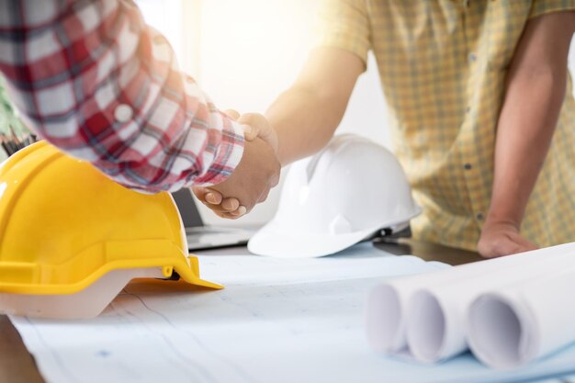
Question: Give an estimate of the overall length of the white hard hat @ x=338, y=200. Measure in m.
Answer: 0.27

